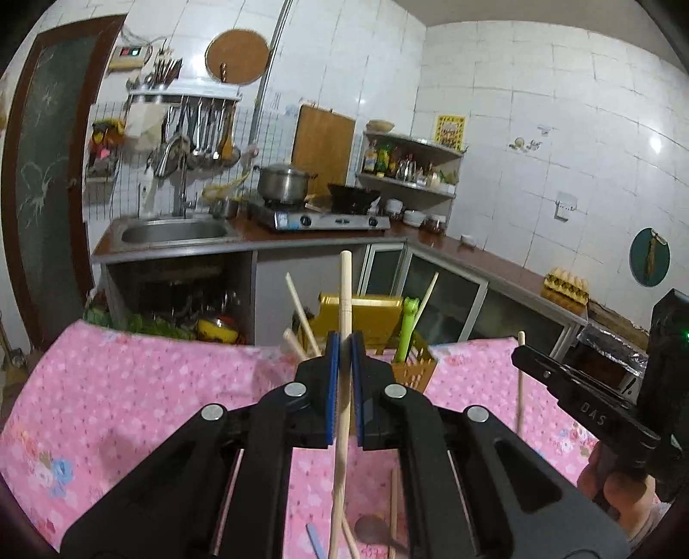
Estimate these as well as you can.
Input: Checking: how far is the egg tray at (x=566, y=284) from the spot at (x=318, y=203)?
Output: About 151.1 cm
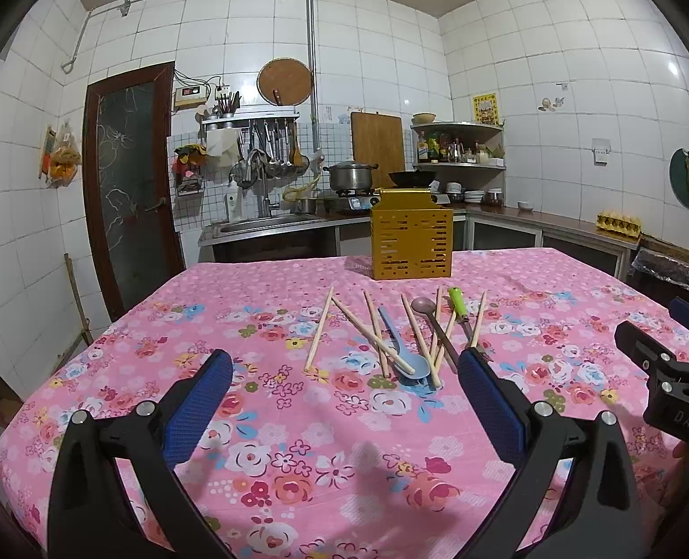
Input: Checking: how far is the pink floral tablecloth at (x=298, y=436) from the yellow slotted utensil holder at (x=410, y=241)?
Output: About 39.2 cm
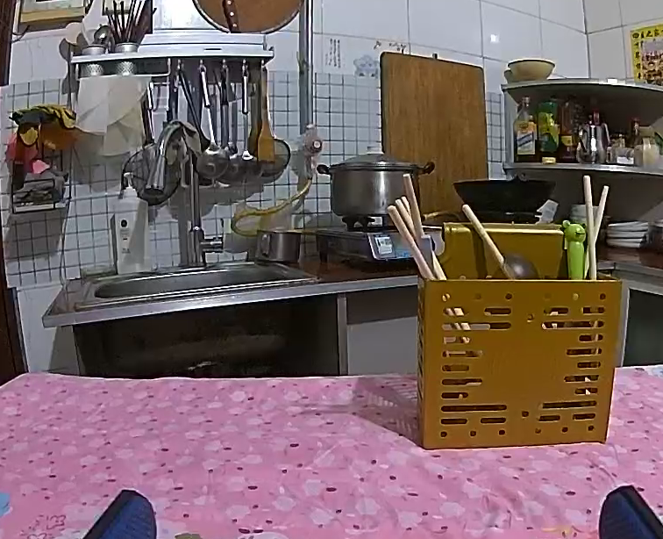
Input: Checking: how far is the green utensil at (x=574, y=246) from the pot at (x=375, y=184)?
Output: About 101.6 cm
